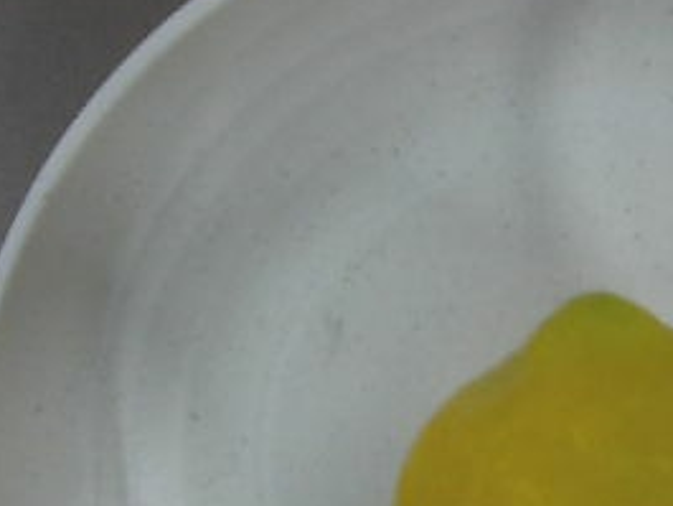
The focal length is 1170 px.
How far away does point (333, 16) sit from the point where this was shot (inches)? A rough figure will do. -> roughly 8in
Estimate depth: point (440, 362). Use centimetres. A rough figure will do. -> roughly 22cm
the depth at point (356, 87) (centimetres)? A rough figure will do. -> roughly 21cm
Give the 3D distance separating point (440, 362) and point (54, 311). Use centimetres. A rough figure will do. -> roughly 7cm
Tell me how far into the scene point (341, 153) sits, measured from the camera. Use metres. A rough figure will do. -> roughly 0.22m
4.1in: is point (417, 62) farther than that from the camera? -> yes
